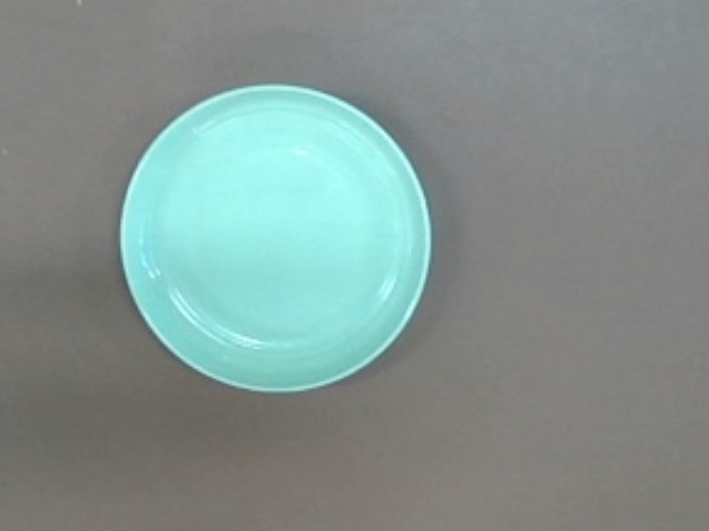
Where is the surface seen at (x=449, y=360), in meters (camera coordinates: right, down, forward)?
(0.063, 0.064, 0.642)

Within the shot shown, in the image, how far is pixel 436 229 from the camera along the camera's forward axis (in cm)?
62.8

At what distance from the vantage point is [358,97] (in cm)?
61.5

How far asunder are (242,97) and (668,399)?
34.4 cm

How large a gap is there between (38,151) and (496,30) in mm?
308

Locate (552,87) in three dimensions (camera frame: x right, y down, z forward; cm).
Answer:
(12.5, -11.3, 61.2)

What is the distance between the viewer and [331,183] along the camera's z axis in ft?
2.039

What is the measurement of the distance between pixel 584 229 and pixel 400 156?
0.132 meters

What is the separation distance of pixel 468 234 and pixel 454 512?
19.4 cm

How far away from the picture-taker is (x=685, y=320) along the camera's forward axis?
0.634 metres

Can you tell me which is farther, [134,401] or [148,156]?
[134,401]

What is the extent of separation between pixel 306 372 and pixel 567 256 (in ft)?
0.613

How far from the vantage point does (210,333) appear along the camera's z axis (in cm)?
63.7

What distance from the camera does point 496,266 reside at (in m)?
0.631

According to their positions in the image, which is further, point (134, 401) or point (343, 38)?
point (134, 401)

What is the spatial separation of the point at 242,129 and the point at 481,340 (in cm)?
21.0

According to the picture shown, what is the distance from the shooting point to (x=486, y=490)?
0.656 metres

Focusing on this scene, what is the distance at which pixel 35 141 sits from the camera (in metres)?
0.624

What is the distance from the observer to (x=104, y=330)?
2.114 ft

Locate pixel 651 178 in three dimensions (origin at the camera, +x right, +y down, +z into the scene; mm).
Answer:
(190, -56, 619)
